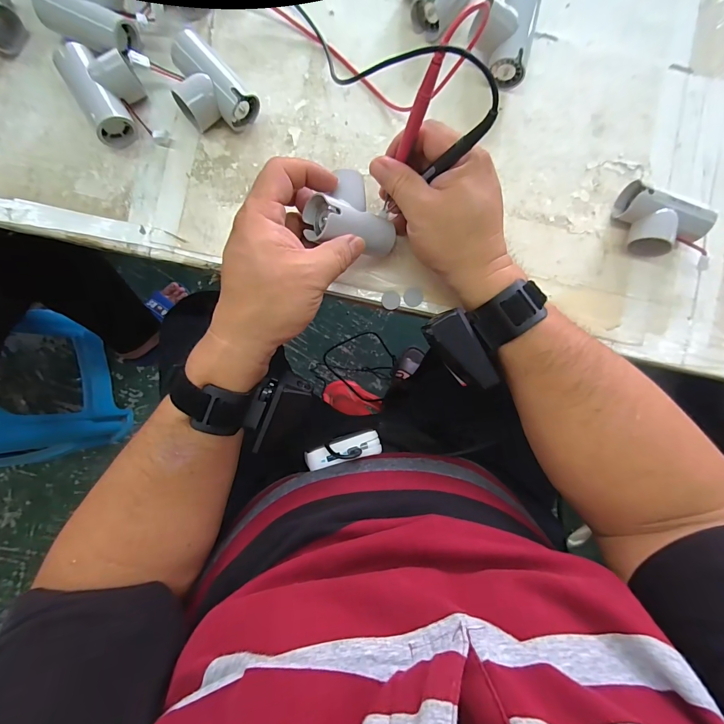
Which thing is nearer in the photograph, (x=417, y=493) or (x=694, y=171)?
(x=417, y=493)

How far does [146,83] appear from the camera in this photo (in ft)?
1.100

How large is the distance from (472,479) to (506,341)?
12.5cm

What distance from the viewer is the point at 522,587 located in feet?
0.682

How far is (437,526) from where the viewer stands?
0.248 metres

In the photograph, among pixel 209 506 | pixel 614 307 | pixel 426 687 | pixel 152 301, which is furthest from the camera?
pixel 152 301

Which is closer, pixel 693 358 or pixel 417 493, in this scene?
pixel 417 493

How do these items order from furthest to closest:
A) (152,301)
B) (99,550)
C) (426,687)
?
(152,301) > (99,550) > (426,687)

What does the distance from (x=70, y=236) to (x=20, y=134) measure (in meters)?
0.102

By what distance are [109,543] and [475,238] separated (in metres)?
0.327

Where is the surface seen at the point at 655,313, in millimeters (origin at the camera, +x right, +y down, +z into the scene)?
(281, -46, 342)

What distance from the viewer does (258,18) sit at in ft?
1.107

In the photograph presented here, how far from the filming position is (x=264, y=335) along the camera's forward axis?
242 millimetres

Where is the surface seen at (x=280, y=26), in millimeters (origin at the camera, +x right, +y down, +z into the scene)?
(-77, -317, 337)

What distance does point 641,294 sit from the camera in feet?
1.117

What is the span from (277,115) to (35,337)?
3.692 feet

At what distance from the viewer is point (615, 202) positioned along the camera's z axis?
34.5 cm

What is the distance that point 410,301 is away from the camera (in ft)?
1.106

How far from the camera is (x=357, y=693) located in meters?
0.160

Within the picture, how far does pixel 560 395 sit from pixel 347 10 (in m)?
0.404

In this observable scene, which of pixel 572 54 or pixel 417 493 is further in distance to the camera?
pixel 572 54

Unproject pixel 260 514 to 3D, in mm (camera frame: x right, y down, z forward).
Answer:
(-84, 126, 295)

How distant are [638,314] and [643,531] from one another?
203 millimetres
